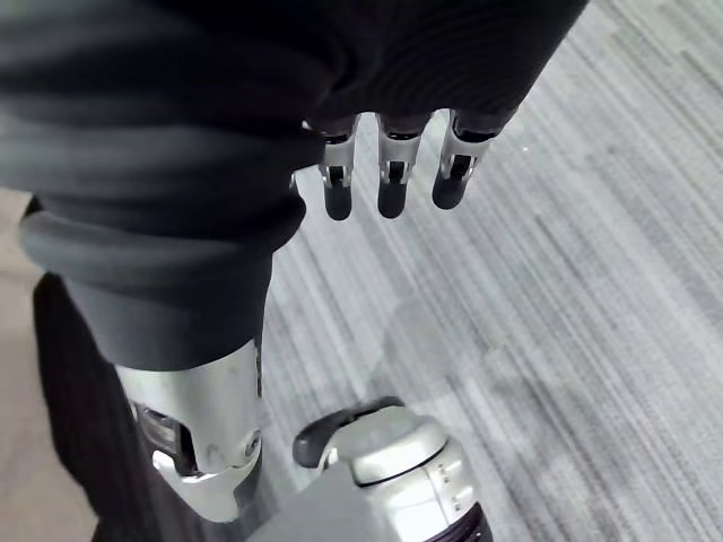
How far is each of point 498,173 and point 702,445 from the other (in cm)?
50.5

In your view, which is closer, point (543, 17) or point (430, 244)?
point (543, 17)

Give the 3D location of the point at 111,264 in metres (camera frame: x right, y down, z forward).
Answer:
(-0.039, -0.003, 0.055)

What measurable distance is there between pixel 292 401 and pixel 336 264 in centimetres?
25.2

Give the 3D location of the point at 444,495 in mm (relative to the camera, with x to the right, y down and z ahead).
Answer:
(63, 146, 236)

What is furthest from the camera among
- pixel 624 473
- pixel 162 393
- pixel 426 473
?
pixel 624 473

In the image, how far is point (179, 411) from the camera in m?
0.103

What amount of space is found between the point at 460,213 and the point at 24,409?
0.636m

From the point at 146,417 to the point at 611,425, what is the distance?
1.993ft

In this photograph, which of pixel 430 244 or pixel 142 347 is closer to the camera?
pixel 142 347

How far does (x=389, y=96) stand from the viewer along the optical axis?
0.240 feet

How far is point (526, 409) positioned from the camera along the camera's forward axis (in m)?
0.518

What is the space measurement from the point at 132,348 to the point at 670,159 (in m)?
0.798

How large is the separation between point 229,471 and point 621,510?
58.8 cm

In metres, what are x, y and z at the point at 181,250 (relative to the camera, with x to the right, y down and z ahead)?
(-0.028, -0.005, 0.056)

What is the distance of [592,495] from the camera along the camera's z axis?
476 mm

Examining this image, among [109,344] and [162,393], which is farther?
[162,393]

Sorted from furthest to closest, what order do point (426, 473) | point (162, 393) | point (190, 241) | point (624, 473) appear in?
point (624, 473)
point (426, 473)
point (162, 393)
point (190, 241)

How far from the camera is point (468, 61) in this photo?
0.067m

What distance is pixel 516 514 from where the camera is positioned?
0.487m

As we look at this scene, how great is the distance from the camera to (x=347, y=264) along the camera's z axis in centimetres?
62.8

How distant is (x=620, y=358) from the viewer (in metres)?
0.513

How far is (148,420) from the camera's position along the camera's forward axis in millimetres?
107
